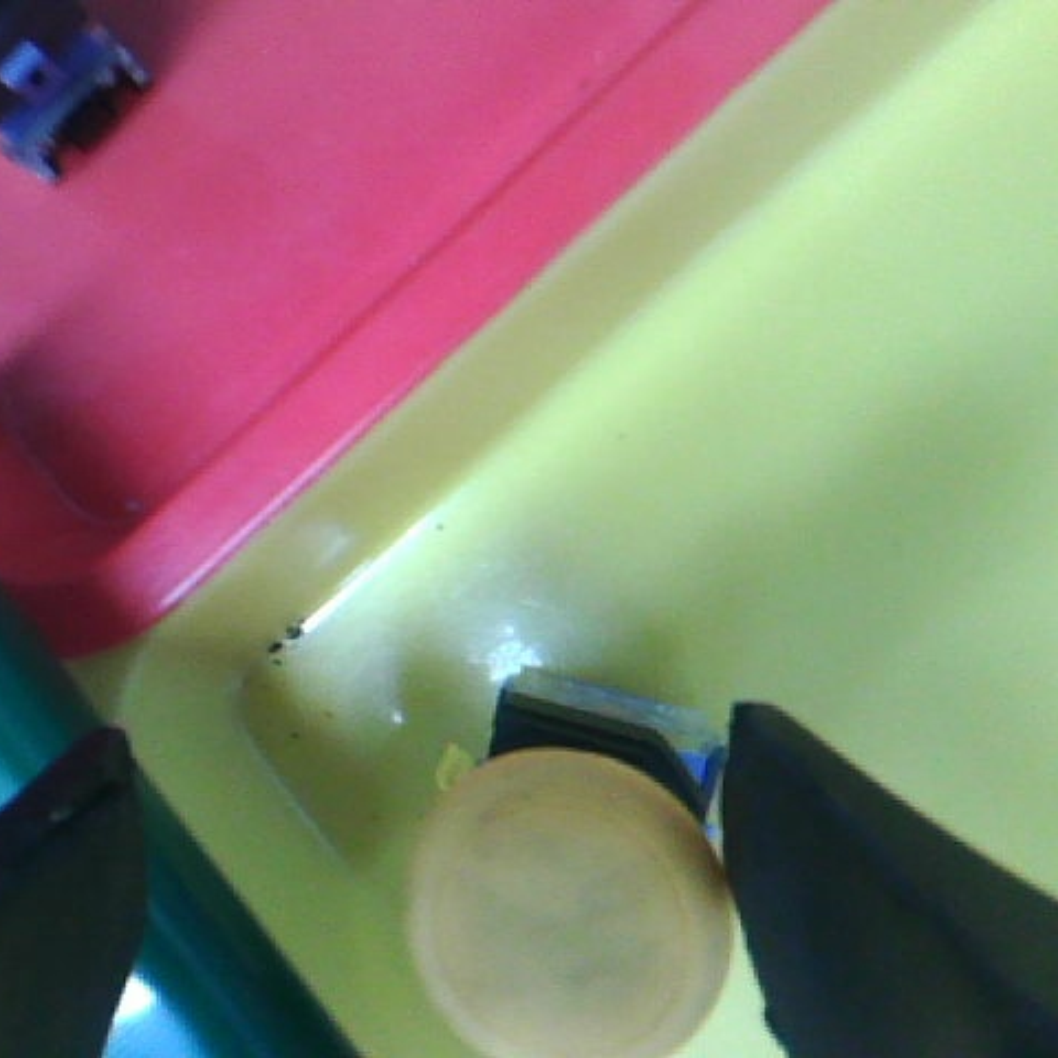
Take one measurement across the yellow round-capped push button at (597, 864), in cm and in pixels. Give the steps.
Physical size ~ 3.2 cm
Opposite edges: (413, 864), (719, 864)
Apparent size = 719 - 413 = 306 px
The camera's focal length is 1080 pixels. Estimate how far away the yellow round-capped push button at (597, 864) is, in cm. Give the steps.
Depth = focal length * physical size / apparent size = 1080 * 3.2 / 306 = 11.3 cm
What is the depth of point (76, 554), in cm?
19.7
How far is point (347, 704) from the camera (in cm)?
20.5
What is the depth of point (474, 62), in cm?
20.6
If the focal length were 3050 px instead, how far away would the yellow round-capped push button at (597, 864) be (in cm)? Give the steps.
Depth = focal length * physical size / apparent size = 3050 * 3.2 / 306 = 31.9 cm
